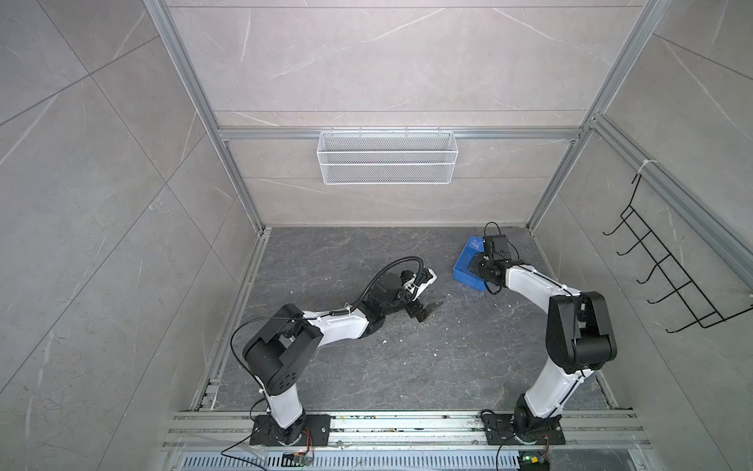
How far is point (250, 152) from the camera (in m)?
1.00
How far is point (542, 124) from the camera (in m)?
0.94
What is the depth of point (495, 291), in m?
0.81
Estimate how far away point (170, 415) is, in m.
0.76
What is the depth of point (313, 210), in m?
1.22
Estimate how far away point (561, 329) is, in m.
0.50
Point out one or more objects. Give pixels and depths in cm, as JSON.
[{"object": "white wire mesh basket", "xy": [425, 162], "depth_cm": 90.0}]
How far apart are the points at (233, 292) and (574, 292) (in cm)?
107.7
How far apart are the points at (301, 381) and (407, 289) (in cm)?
41.9
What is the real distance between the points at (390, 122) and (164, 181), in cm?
66.2
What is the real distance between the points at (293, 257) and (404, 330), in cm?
52.0
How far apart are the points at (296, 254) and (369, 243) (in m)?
0.29
